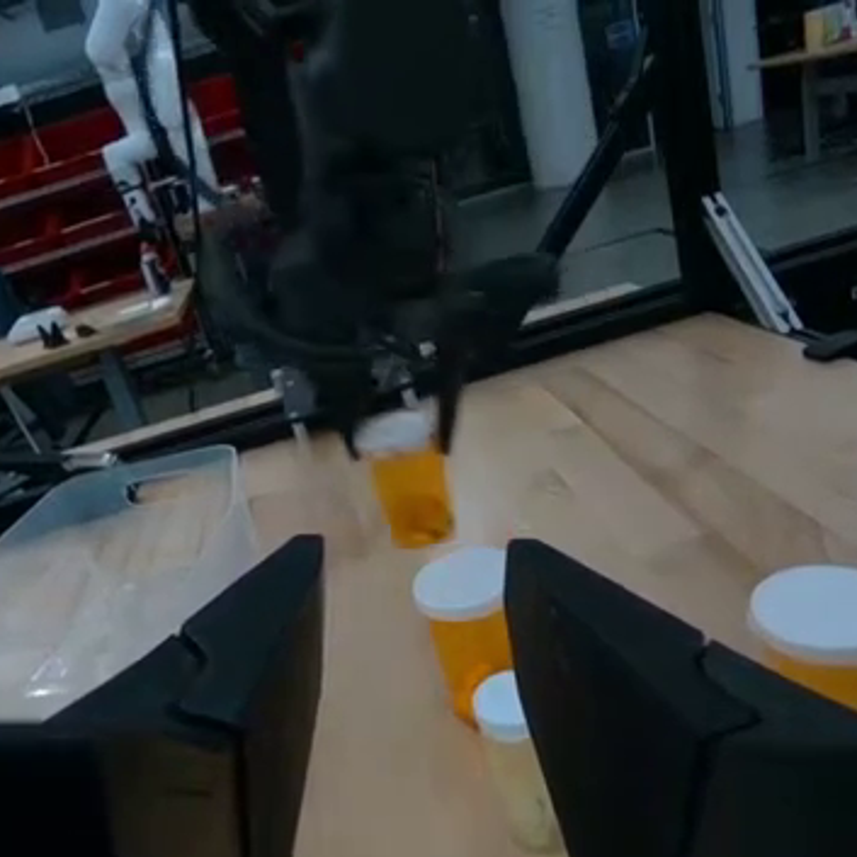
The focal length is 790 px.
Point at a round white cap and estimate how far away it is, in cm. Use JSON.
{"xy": [494, 702], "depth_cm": 27.1}
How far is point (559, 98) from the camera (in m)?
4.727
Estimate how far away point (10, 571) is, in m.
0.572
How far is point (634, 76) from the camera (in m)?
0.684
